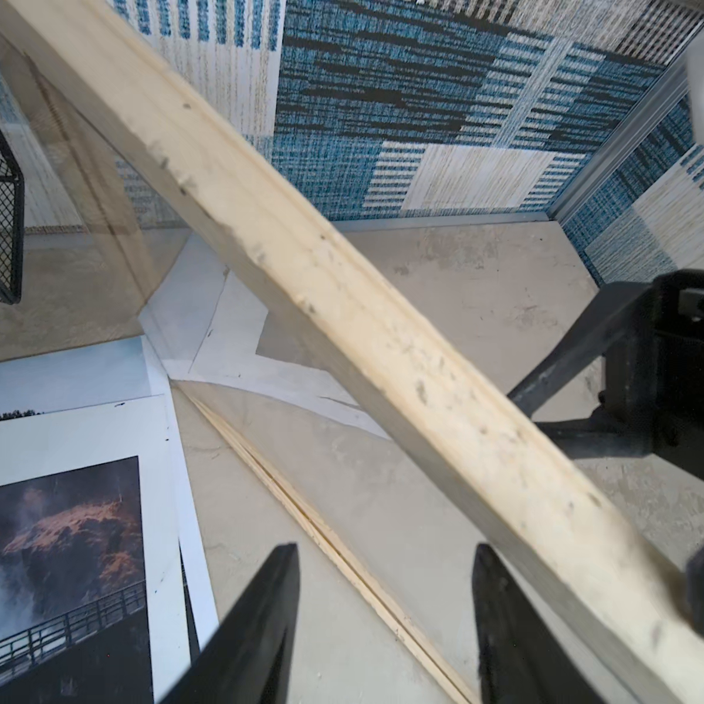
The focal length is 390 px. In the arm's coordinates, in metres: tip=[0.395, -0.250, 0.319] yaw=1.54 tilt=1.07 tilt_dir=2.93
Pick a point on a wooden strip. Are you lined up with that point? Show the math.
Wooden strip: at (611, 585)
Where the gripper would land if lowered straight down: (268, 602)
Gap right in the picture ≈ 0.034 m
Gap up in the picture ≈ -0.005 m (measured parallel to the ground, though from here the point appears above the landing spot)
Picture right, in the arm's axes = (cos(yaw), sin(yaw)) = (cos(1.54), sin(1.54)) = (0.031, 1.000)
Picture up, in the arm's axes = (-sin(yaw), cos(yaw)) = (-1.000, 0.031)
Move = gap right × picture right + gap up × picture up = 0.034 × (0.031, 1.000) + (-0.005) × (-1.000, 0.031) = (0.006, 0.034) m
Target = tip + move = (0.395, -0.250) + (0.006, 0.034) = (0.401, -0.216) m
Length of the move = √(0.006² + 0.034²) = 0.035 m
Lined up (within 0.02 m)? 0.035 ≥ 0.02, so no
